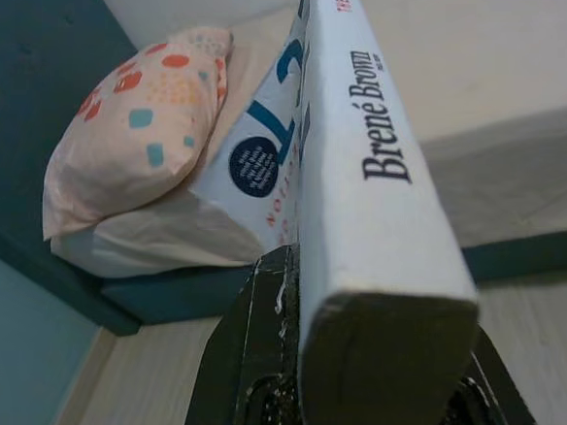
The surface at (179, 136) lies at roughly 71.8 cm from the camera.
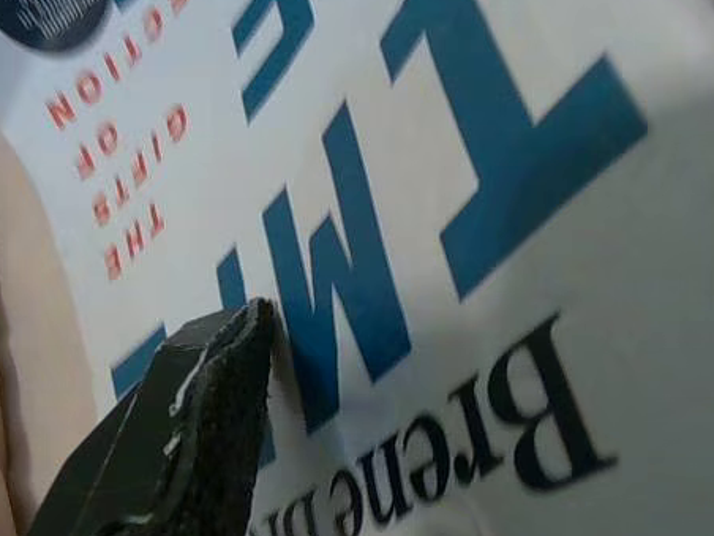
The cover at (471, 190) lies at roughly 8.2 cm from the camera.
